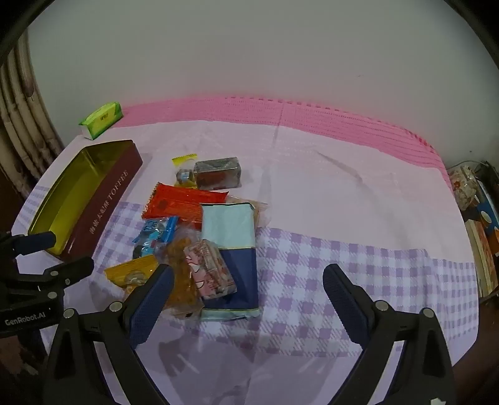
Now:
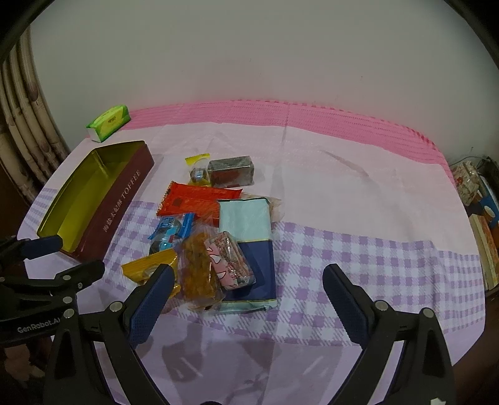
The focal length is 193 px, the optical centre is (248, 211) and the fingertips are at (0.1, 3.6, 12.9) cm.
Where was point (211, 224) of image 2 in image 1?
[194, 229]
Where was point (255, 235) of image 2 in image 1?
[237, 242]
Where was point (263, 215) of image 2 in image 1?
[247, 222]
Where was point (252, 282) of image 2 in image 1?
[232, 292]
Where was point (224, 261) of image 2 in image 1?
[203, 270]
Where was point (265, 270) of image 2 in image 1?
[247, 279]
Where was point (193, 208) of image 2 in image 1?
[178, 211]
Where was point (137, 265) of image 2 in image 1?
[120, 269]
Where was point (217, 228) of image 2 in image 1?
[199, 233]
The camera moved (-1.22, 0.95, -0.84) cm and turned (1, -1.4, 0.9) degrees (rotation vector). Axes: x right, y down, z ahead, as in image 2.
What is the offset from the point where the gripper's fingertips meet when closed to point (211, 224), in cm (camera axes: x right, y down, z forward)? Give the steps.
Same point in image 1: (194, 229)
Lens distortion: small
Without the rotation = (194, 229) rotated by (-1, 1.4, -0.9) degrees = (199, 233)
Shift in x = 199 - 211 = -12 px
Pixels from centre = 199 - 248 = -49 px
Depth = (focal length * move right - pixels from centre * move ahead) / shift = (193 * (-1.22) - (-49) * (-0.84)) / (-12) = (-235.46 - 41.16) / (-12) = -276.62 / (-12) = 23.1 cm
Right of the camera = (x - centre x) * depth / focal length = (211 - 248) * 23.1 / 193 = -4.4 cm
Down from the camera = (y - centre y) * depth / focal length = (224 - 211) * 23.1 / 193 = 1.6 cm
From the fingertips = (right, down, depth) - fingertips = (-4.4, 1.6, 23.1) - (0.1, 3.6, 12.9) = (-4.5, -2.0, 10.2) cm
Would the fingertips close on that exact spot? no
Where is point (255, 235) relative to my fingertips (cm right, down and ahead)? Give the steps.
Same point in image 1: (237, 242)
Lens distortion: small
Without the rotation = (237, 242) rotated by (-1, 1.4, -0.9) degrees = (242, 246)
Shift in x = 242 - 255 = -13 px
Pixels from centre = 242 - 248 = -6 px
Depth = (focal length * move right - pixels from centre * move ahead) / shift = (193 * (-1.22) - (-6) * (-0.84)) / (-13) = (-235.46 - 5.04) / (-13) = -240.5 / (-13) = 18.5 cm
Right of the camera = (x - centre x) * depth / focal length = (255 - 248) * 18.5 / 193 = 0.7 cm
Down from the camera = (y - centre y) * depth / focal length = (235 - 211) * 18.5 / 193 = 2.3 cm
From the fingertips = (right, down, depth) - fingertips = (0.7, 2.3, 18.5) - (0.1, 3.6, 12.9) = (0.6, -1.3, 5.6) cm
Would the fingertips close on that exact spot? no
